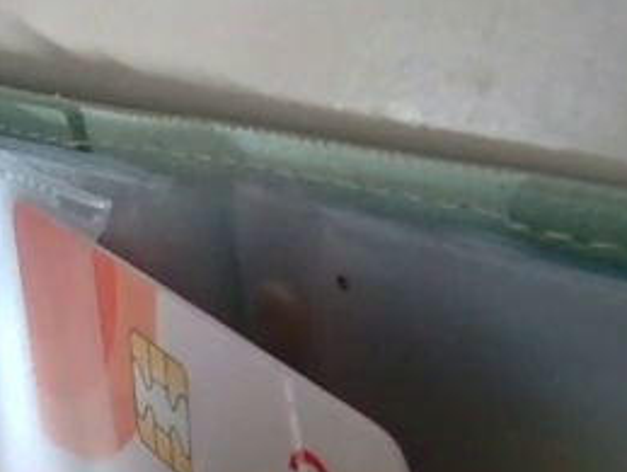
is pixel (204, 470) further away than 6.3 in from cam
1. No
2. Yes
1. No

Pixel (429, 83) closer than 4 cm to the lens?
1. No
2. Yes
1. No

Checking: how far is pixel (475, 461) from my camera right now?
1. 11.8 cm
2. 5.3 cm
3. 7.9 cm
3. 7.9 cm

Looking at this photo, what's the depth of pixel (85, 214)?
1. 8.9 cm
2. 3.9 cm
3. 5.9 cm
1. 8.9 cm

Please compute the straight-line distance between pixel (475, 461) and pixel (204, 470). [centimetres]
2.3 cm

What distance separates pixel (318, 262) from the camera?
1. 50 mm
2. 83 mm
2. 83 mm

